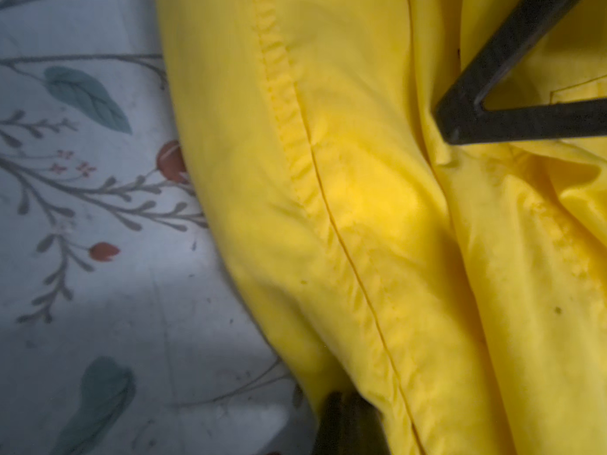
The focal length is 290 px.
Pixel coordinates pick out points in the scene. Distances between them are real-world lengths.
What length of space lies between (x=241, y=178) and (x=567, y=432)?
0.118 m

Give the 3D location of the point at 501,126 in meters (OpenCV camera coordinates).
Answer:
(0.065, -0.031, 0.089)

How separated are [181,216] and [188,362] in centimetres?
3.9

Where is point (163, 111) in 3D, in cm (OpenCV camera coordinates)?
(-4.0, -3.2, 9.6)

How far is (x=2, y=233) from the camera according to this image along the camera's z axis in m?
0.084

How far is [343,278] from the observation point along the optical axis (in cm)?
8.8

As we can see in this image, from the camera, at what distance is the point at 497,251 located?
8.9 centimetres

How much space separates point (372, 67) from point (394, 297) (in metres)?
0.075

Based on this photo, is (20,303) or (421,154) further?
(421,154)

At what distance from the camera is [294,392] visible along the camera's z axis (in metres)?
0.093

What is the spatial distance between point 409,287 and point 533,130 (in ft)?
0.198

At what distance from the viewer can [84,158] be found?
90 millimetres

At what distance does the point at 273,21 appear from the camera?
9.5 centimetres

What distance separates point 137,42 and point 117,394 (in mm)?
93

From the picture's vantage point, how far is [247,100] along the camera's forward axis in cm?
8.9

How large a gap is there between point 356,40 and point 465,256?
7.9 cm

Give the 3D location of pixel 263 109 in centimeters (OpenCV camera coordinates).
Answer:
(-1.1, -3.2, 9.0)

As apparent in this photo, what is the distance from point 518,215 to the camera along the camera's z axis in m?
0.095

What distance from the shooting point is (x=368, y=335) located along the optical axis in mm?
86
